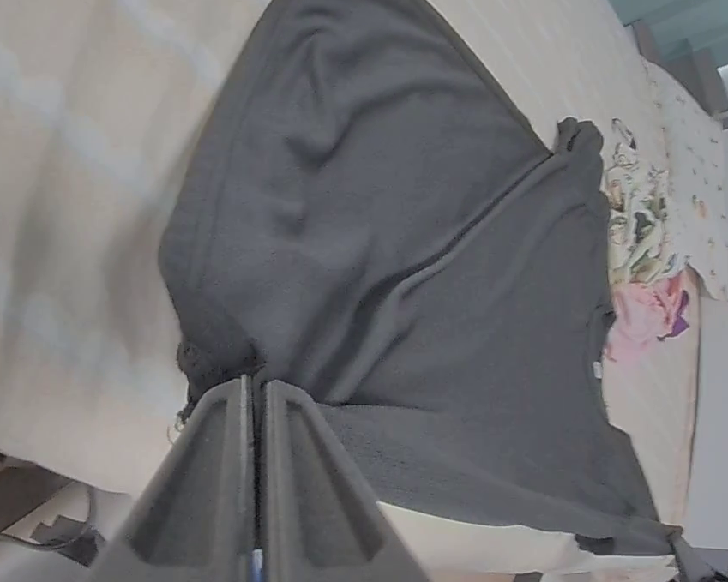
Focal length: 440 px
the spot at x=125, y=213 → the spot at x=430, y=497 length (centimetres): 27.3
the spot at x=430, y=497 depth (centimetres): 31.8
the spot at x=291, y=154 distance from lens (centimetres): 23.7
